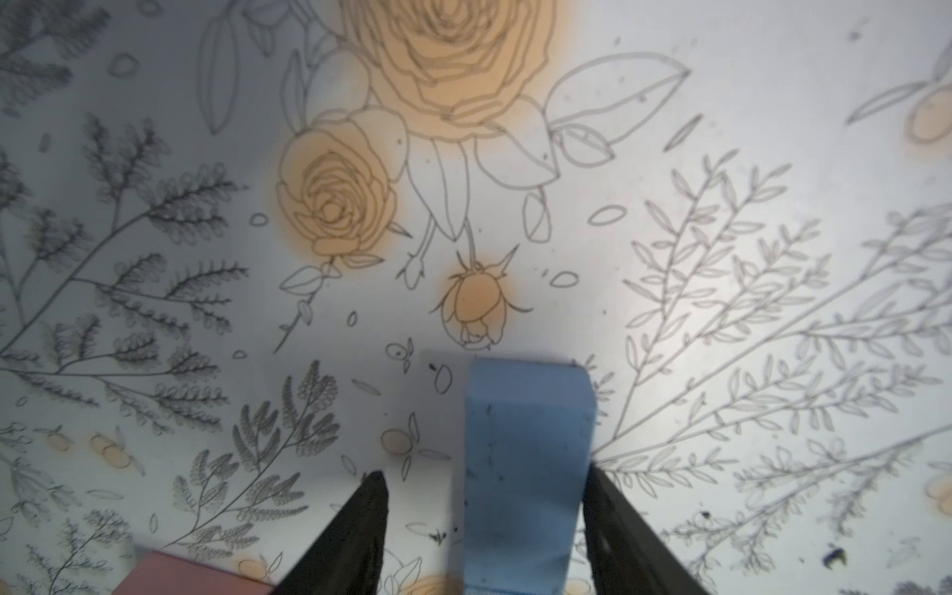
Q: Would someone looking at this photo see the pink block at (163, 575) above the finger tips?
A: No.
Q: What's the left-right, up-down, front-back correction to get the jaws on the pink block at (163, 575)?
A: Left by 11.7 centimeters, down by 5.4 centimeters, forward by 0.4 centimeters.
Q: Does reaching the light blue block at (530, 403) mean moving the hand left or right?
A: Right.
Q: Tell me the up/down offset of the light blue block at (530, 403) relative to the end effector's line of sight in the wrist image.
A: Up by 3.7 centimeters.
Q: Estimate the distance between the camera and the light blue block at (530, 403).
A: Around 7.1 centimeters.
